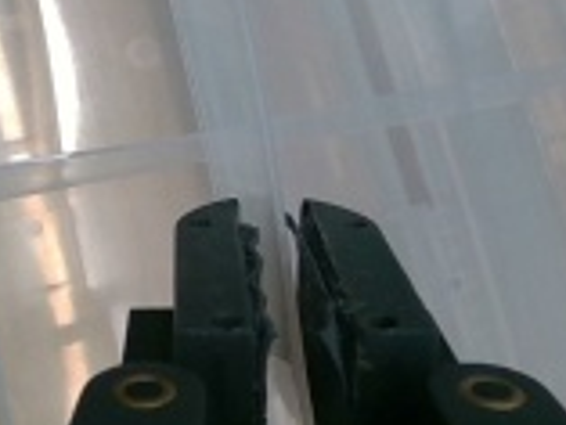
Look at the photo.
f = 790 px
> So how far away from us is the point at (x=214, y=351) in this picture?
~0.081 meters
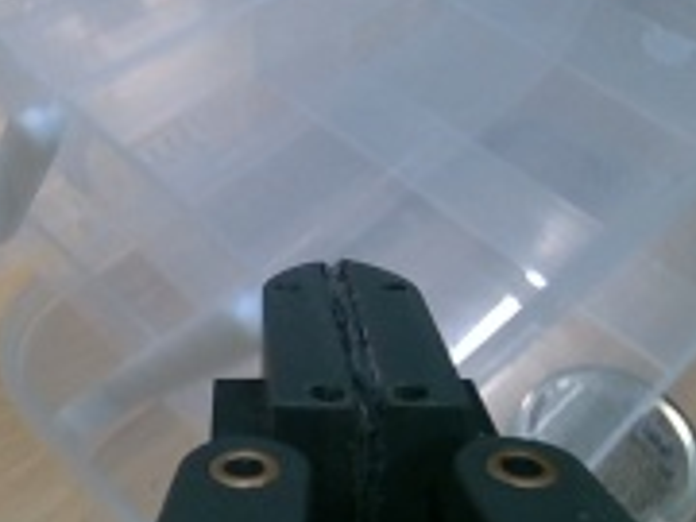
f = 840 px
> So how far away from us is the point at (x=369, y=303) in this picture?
~0.106 meters
